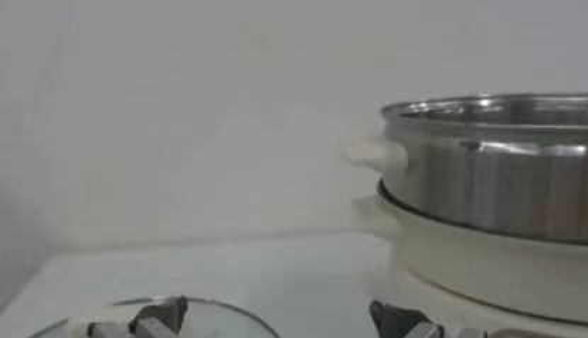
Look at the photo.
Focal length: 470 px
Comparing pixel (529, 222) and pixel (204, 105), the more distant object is pixel (204, 105).
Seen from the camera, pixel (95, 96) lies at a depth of 26.3 inches.
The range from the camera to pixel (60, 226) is 27.6 inches.
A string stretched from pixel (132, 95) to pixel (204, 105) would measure 4.2 inches.
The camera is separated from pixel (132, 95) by 26.5 inches.
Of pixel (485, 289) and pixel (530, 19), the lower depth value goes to pixel (485, 289).
